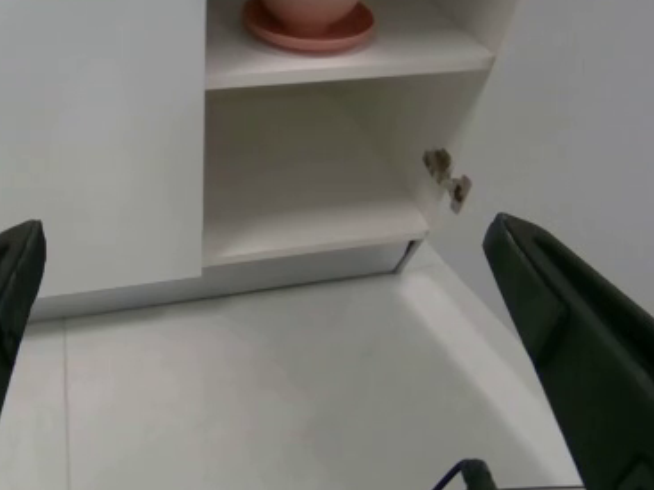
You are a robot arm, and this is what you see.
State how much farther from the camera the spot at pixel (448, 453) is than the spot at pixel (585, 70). 0.120 m.
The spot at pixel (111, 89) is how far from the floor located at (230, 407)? 0.416 m.
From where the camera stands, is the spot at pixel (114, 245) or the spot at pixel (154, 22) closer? The spot at pixel (154, 22).
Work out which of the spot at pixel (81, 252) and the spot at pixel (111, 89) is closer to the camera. The spot at pixel (111, 89).
